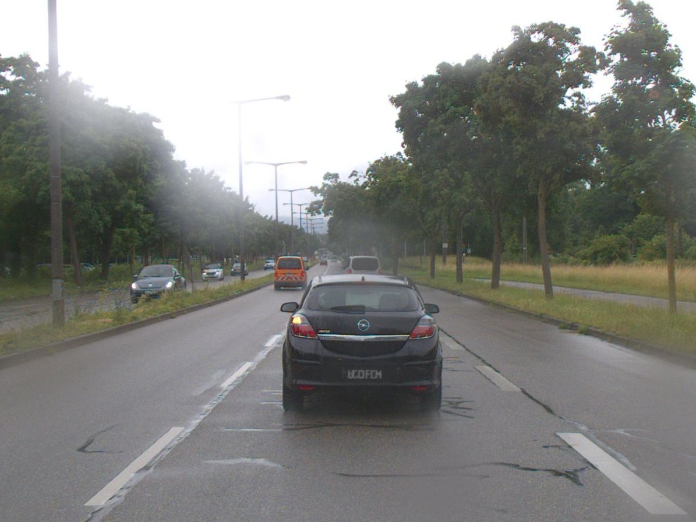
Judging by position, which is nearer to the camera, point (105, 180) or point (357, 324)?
point (357, 324)

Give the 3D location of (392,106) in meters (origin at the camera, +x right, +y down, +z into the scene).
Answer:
(2.15, -7.05, 44.90)

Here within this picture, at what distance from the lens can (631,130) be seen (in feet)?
66.0

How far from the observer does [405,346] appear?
8.95 m

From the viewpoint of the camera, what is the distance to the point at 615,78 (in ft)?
66.3

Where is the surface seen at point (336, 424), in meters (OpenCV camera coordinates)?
(-0.11, 1.46, 8.87)

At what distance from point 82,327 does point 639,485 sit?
572 inches

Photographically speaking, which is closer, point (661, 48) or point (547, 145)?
point (661, 48)

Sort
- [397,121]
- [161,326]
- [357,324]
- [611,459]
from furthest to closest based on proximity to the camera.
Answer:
1. [397,121]
2. [161,326]
3. [357,324]
4. [611,459]

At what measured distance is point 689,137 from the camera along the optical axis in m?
18.6

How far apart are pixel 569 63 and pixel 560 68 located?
3.36m

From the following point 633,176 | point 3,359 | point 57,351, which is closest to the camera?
point 3,359

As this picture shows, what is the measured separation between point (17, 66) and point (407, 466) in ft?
201

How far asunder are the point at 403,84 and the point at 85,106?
23.5 meters

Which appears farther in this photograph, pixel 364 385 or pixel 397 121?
pixel 397 121

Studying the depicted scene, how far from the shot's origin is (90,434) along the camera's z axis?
8.78m

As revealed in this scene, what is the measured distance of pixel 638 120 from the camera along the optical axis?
2008cm

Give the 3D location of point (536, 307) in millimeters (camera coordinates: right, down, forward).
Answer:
(5962, 1419, 29585)

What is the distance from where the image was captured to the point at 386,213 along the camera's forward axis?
253 feet

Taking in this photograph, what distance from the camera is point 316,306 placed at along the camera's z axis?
29.6ft

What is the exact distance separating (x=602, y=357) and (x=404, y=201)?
53.2m

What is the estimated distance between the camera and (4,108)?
196 ft

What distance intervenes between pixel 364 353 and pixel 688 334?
10.4 metres
